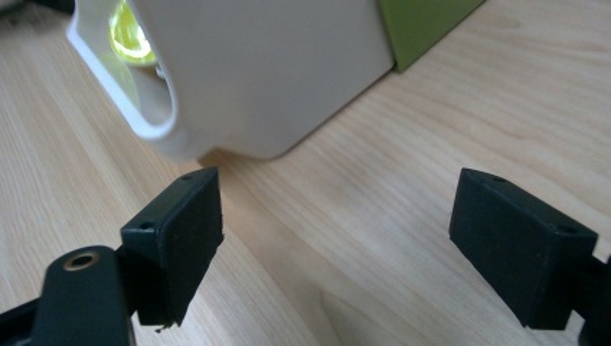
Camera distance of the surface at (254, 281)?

13.8 centimetres

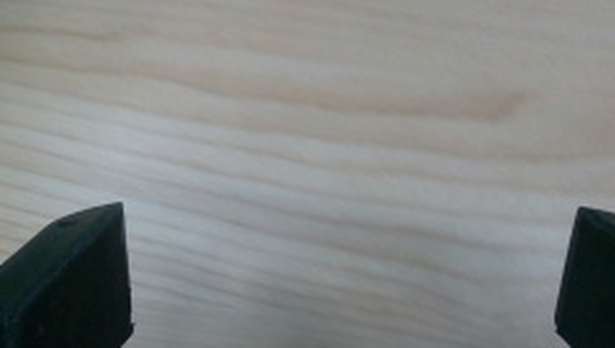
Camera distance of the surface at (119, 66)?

18.0 centimetres

